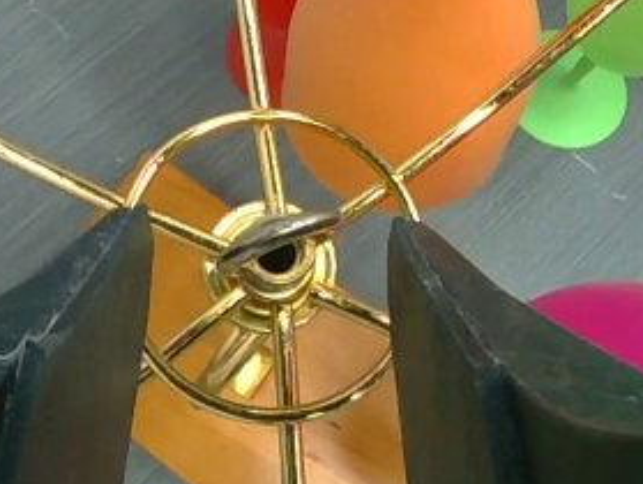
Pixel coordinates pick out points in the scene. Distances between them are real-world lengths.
Going straight from the spot at pixel 111,227 to the spot at pixel 397,1 covers 12.5 cm.
The spot at pixel 517,227 lies at roughly 50.7 cm from the camera.
The depth of the spot at pixel 397,1 is 23.1 cm.
The depth of the spot at pixel 568,360 is 9.0 cm.
Along the camera's viewing axis, the spot at pixel 63,286 is 10.7 cm out.
